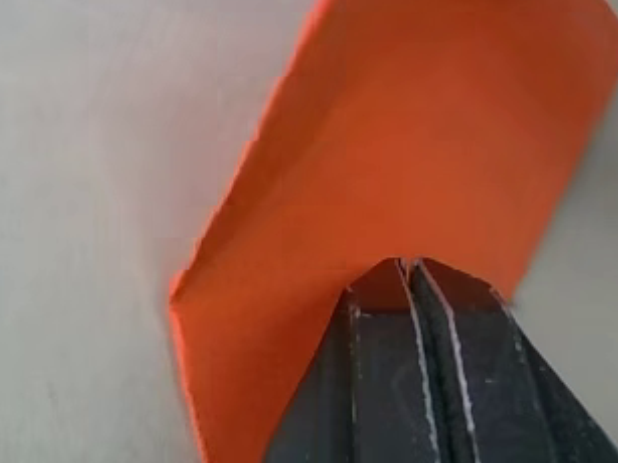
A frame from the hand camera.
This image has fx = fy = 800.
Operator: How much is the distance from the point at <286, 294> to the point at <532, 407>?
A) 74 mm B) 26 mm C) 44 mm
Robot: C
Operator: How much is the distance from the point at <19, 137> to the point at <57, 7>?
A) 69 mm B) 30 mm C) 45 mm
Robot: B
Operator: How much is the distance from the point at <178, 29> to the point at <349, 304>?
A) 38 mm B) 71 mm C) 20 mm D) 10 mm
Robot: B
